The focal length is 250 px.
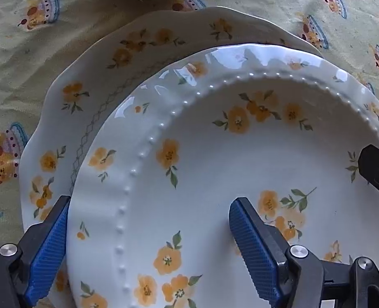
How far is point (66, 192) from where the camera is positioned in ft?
0.39

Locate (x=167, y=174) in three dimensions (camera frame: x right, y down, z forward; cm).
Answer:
(-1.0, 0.9, 11.1)

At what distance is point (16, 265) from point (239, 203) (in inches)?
3.74

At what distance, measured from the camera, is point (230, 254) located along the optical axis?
4.82 inches

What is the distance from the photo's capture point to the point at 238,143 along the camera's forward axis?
12.7 cm

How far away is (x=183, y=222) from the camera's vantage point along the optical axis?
0.12m

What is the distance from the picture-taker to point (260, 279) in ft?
0.27

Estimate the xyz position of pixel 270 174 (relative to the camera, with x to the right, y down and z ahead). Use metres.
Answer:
(0.044, 0.011, 0.133)

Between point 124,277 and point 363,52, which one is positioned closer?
point 124,277

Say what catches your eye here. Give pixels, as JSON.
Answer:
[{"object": "beaded ring", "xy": [233, 158]}]

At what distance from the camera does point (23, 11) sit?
147mm

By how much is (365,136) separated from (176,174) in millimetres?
113

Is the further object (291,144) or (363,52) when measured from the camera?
(363,52)

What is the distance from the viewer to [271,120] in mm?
130

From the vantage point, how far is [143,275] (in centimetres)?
9.9

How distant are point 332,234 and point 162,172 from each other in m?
0.11

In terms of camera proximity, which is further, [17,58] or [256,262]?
[17,58]
